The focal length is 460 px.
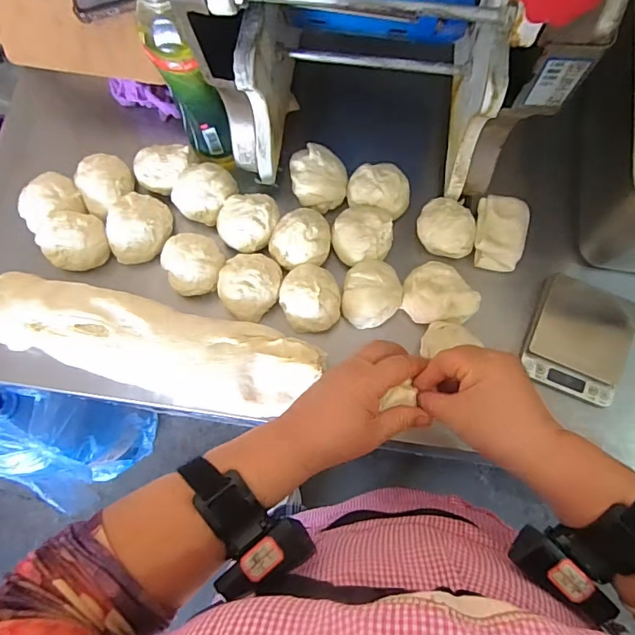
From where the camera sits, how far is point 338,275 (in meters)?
0.558

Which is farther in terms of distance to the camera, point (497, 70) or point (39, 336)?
point (39, 336)

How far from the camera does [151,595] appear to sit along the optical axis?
27.8 cm

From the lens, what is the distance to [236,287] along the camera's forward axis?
0.503 meters

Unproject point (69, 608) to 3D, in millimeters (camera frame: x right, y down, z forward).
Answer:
(-142, 168, 258)

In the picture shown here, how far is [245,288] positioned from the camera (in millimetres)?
502

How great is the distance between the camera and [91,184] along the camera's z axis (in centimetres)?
54.8

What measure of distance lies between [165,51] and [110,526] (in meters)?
0.401

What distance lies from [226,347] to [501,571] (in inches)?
12.44

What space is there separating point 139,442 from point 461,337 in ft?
3.333

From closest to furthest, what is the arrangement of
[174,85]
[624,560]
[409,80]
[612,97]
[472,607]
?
[472,607] → [624,560] → [174,85] → [612,97] → [409,80]

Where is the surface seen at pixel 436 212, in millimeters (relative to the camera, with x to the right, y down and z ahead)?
(132, -114, 509)

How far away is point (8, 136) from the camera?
2.020 feet

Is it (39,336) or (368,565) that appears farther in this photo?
(39,336)

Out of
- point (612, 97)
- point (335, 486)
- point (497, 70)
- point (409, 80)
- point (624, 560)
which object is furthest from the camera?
point (335, 486)

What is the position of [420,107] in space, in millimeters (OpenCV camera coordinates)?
(138, -276, 623)

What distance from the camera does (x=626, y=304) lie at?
493 mm

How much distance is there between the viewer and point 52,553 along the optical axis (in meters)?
0.281

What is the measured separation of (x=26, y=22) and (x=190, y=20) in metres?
0.339

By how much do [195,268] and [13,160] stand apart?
0.956 ft

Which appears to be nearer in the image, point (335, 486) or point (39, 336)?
point (39, 336)

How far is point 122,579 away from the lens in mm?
271

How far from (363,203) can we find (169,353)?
0.271 metres
